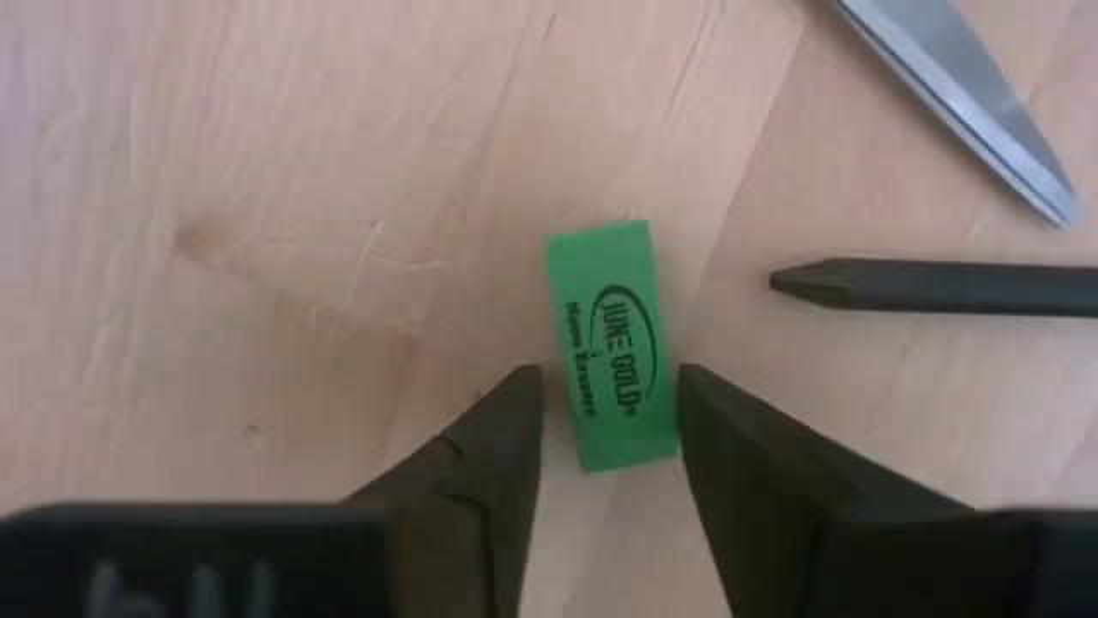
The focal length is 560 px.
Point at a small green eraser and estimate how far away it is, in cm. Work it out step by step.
Position in the image: (608, 366)
Edges: (595, 229), (634, 464)
Size in the image = sqrt((634 - 595)**2 + (464 - 229)**2) = 238 px
Actual size ~ 4.4 cm
Distance = focal length * actual size / size in the image = 560 * 4.4 / 238 = 10.4 cm
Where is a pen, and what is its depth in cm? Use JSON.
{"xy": [935, 285], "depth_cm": 10.2}
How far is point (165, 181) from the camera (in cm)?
9.5
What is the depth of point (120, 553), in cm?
3.4
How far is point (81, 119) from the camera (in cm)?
9.2
